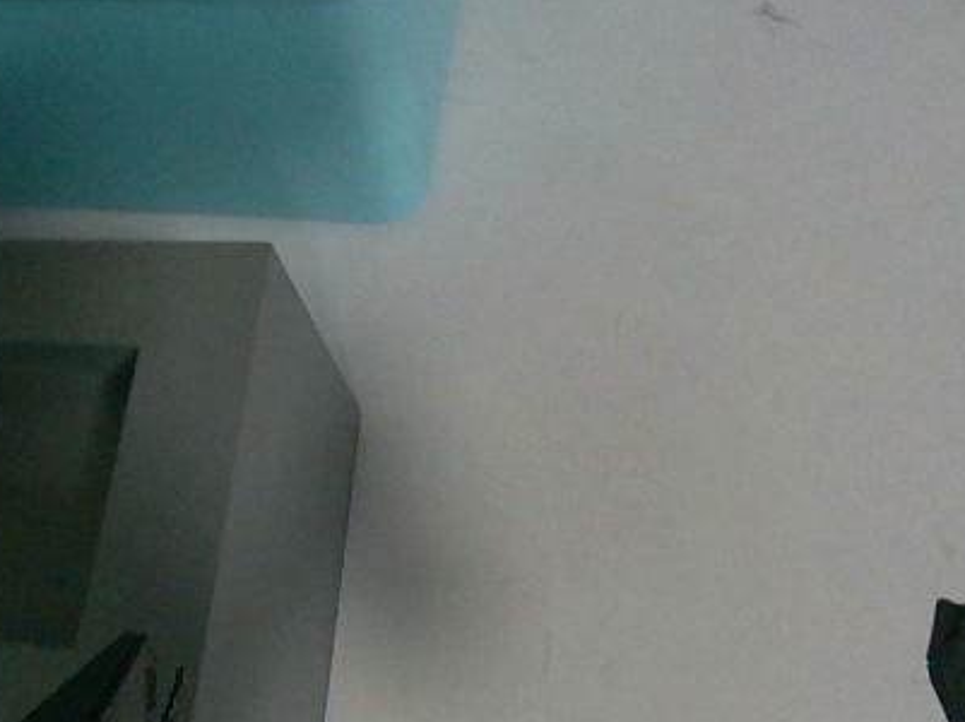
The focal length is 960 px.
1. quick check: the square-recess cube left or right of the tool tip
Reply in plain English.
Left, that's it.
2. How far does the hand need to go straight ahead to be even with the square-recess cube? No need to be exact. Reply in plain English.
Close to 61 mm.
